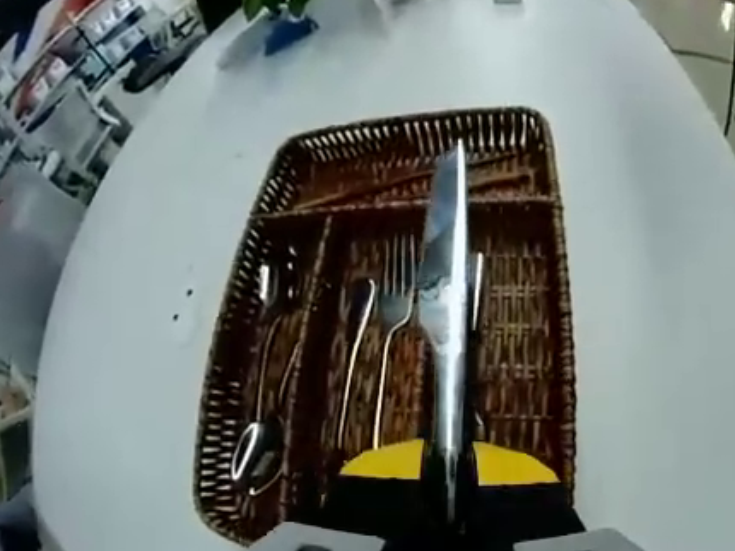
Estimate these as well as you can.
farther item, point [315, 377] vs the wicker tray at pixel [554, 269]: point [315, 377]
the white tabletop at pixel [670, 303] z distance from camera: 19.0 centimetres
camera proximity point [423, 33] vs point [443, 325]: point [443, 325]
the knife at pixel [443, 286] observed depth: 12.5 centimetres
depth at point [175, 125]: 64.2 centimetres
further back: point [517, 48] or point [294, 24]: point [294, 24]
